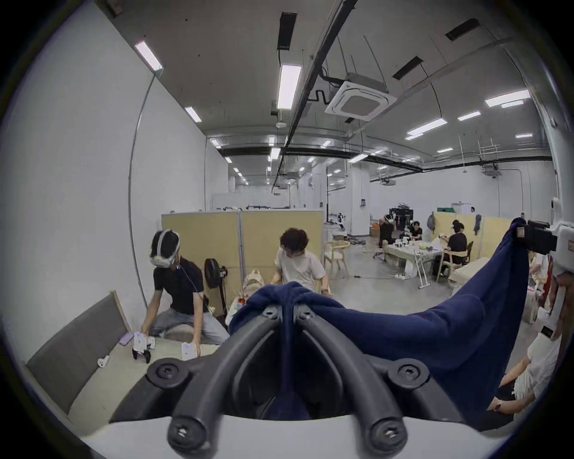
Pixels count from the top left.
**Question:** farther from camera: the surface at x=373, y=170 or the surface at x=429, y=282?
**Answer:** surface at x=373, y=170

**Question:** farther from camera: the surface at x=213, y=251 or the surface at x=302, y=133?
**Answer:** surface at x=302, y=133

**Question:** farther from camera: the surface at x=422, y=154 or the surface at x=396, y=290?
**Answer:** surface at x=422, y=154

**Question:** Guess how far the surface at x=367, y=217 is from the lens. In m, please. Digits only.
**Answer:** 7.69

